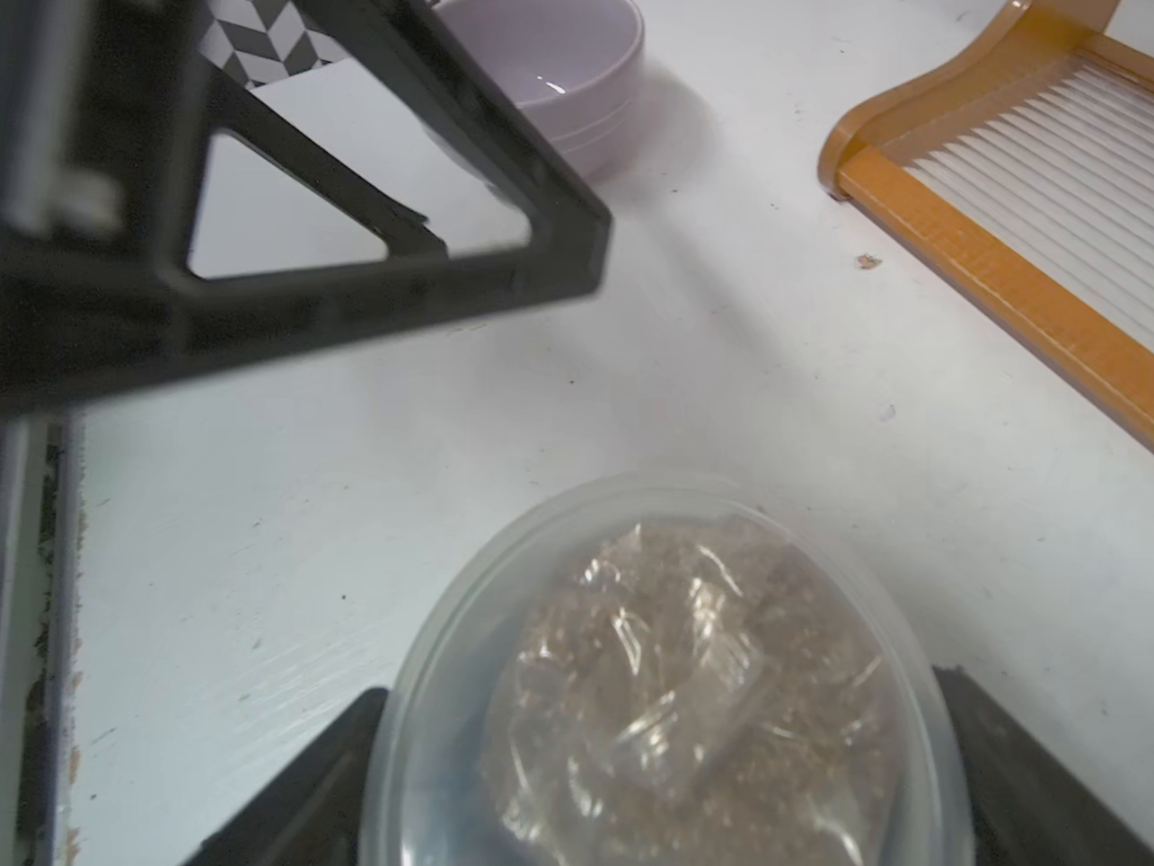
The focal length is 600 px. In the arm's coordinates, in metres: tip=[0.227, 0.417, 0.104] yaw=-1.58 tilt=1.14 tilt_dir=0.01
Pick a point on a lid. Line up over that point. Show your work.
Lid: pixel (428, 825)
Where the gripper would land: (651, 702)
Offset right in the picture ≈ -0.029 m
Offset up in the picture ≈ -0.015 m
Picture right, in the arm's axes = (cos(yaw), sin(yaw)) = (cos(-1.58), sin(-1.58)) = (-0.009, -1.000)
Picture up, in the arm's axes = (-sin(yaw), cos(yaw)) = (1.000, -0.009)
Move = offset right × picture right + offset up × picture up = -0.029 × (-0.009, -1.000) + (-0.015) × (1.000, -0.009) = (-0.015, 0.029) m
Goal = tip + move = (0.227, 0.417) + (-0.015, 0.029) = (0.212, 0.446) m
Distance to move = √((-0.015)² + 0.029²) = 0.033 m
Already lined up (within 0.02 m)? 0.033 ≥ 0.02, so no
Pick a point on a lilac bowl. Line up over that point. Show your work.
Lilac bowl: pixel (554, 35)
Where the gripper would land: (651, 702)
Offset right in the picture ≈ -0.043 m
Offset up in the picture ≈ 0.306 m
Picture right, in the arm's axes = (cos(yaw), sin(yaw)) = (cos(-1.58), sin(-1.58)) = (-0.009, -1.000)
Picture up, in the arm's axes = (-sin(yaw), cos(yaw)) = (1.000, -0.009)
Move = offset right × picture right + offset up × picture up = -0.043 × (-0.009, -1.000) + 0.306 × (1.000, -0.009) = (0.306, 0.040) m
Goal = tip + move = (0.227, 0.417) + (0.306, 0.040) = (0.533, 0.457) m
Distance to move = √(0.306² + 0.040²) = 0.309 m
Already lined up (within 0.02 m)? 0.309 ≥ 0.02, so no
